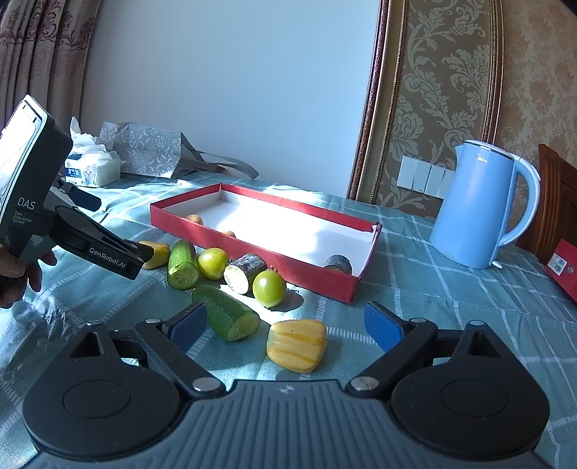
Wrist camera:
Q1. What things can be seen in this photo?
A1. A red-edged tray, several fruit or vegetable-like items, a blue jug, a pack of tissues, a grey patterned bag, black grippers and part of a hand are on or around a cloth-covered surface.

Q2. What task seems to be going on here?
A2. Probably sorting produce into a tray.

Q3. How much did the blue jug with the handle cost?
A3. Can't tell from the photo.

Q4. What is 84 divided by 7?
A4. 12

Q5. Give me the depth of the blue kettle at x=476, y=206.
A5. 403 millimeters

